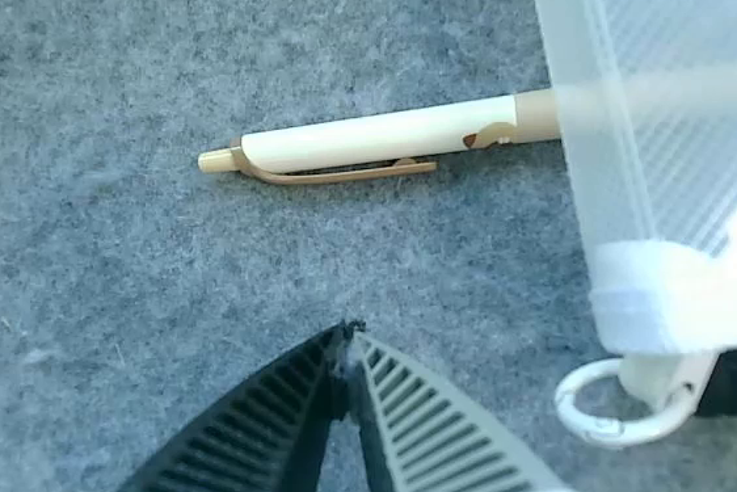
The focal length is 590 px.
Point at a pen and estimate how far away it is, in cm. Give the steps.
Location: (366, 142)
Edge pixels: (206, 172), (556, 119)
Size in the image = √((556 - 206)² + (172 - 119)²) = 354 px
Physical size ≈ 8.3 cm
Distance = focal length · physical size / size in the image = 590 · 8.3 / 354 = 13.8 cm
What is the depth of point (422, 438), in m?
0.095
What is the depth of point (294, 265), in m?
0.139
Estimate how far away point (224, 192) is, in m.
0.145
